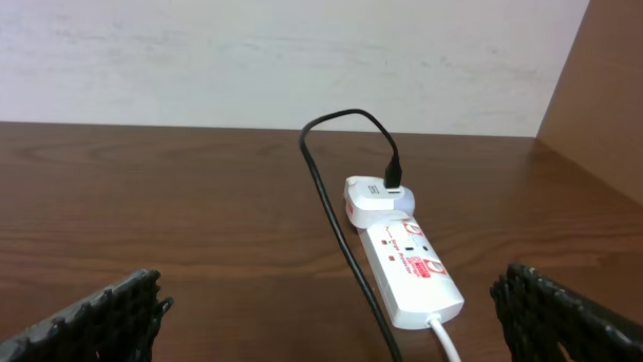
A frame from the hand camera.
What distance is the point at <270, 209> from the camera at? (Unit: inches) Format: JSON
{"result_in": 16.0}
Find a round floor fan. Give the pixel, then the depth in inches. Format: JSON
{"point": null, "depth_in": null}
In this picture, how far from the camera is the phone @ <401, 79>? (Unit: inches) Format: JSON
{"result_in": null}
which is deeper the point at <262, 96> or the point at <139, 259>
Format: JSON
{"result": "point at <262, 96>"}
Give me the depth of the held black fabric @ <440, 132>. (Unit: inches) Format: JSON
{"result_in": null}
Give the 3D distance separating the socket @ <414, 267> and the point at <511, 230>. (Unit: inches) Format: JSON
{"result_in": 7.2}
